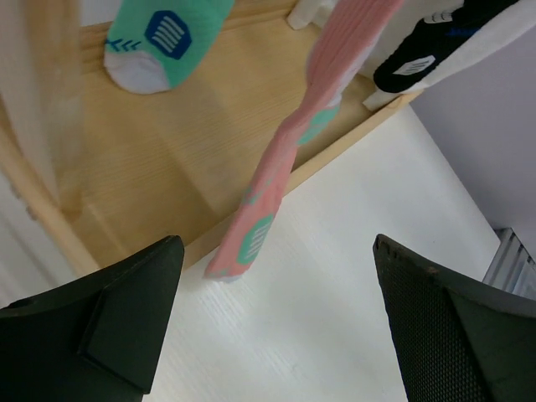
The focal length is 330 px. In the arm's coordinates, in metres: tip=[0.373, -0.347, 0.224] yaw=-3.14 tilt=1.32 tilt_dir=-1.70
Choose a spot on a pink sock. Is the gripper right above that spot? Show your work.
Pink sock: at (265, 194)
Where the gripper would land: (177, 296)
Gap right in the picture: about 0.023 m
Gap up in the picture: about 0.055 m
Picture right, in the arm's axes = (cos(yaw), sin(yaw)) = (cos(-3.14), sin(-3.14)) = (-1.000, -0.002)
Picture up, in the arm's axes = (-sin(yaw), cos(yaw)) = (0.002, -1.000)
Move = gap right * picture right + gap up * picture up = 0.023 * (-1.000, -0.002) + 0.055 * (0.002, -1.000) = (-0.023, -0.055) m
Target = tip + move = (0.373, -0.347) + (-0.023, -0.055) = (0.350, -0.402) m
Distance to move = sqrt((-0.023)^2 + (-0.055)^2) = 0.060 m
Lined up (within 0.02 m)? 0.060 >= 0.02, so no
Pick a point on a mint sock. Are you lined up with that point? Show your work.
Mint sock: at (159, 39)
Where the gripper would land: (177, 296)
Gap right in the picture: about -0.064 m
Gap up in the picture: about 0.244 m
Picture right, in the arm's axes = (cos(yaw), sin(yaw)) = (cos(-3.14), sin(-3.14)) = (-1.000, -0.002)
Picture up, in the arm's axes = (-sin(yaw), cos(yaw)) = (0.002, -1.000)
Move = gap right * picture right + gap up * picture up = -0.064 * (-1.000, -0.002) + 0.244 * (0.002, -1.000) = (0.064, -0.244) m
Target = tip + move = (0.373, -0.347) + (0.064, -0.244) = (0.437, -0.591) m
Distance to move = sqrt(0.064^2 + (-0.244)^2) = 0.252 m
Lined up (within 0.02 m)? 0.252 >= 0.02, so no
